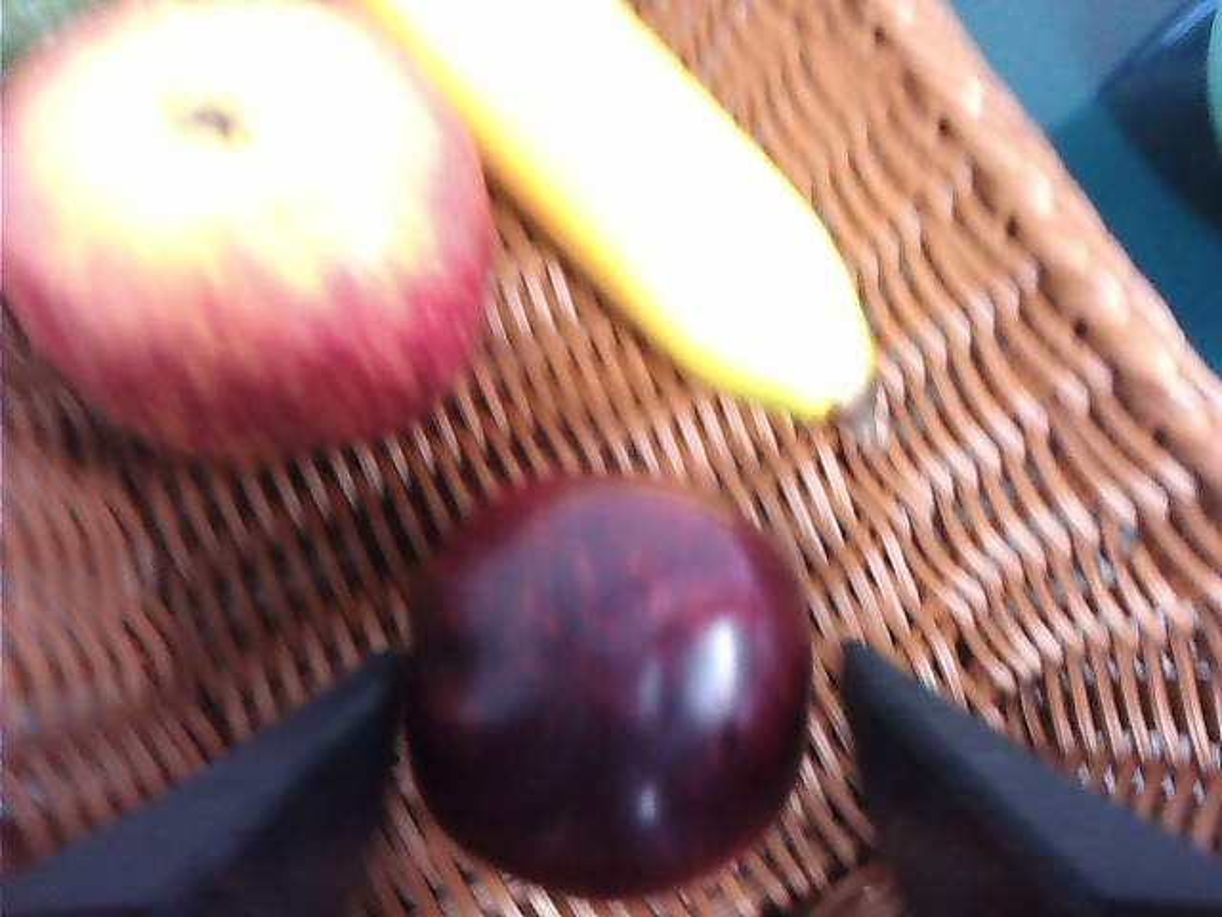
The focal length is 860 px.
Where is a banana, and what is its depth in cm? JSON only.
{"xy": [650, 213], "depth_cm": 14.8}
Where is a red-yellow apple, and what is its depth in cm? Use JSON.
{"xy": [239, 213], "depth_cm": 11.0}
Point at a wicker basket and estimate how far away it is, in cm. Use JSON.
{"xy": [1032, 497], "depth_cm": 15.1}
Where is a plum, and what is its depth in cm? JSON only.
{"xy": [608, 684], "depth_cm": 9.9}
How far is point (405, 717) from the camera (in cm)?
11.5
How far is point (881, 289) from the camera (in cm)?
16.3
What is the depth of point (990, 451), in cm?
15.4
